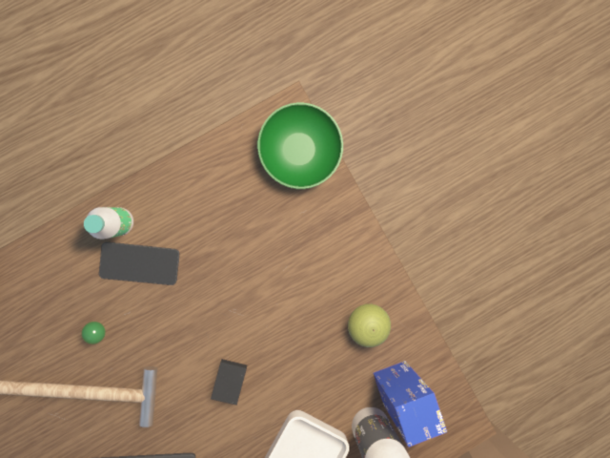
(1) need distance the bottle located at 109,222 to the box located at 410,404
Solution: 23.4 in
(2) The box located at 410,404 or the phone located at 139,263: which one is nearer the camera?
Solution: the box
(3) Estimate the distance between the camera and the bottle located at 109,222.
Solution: 36.1 in
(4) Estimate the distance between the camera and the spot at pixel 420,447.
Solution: 43.3 in
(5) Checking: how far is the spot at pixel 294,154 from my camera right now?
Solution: 41.6 in
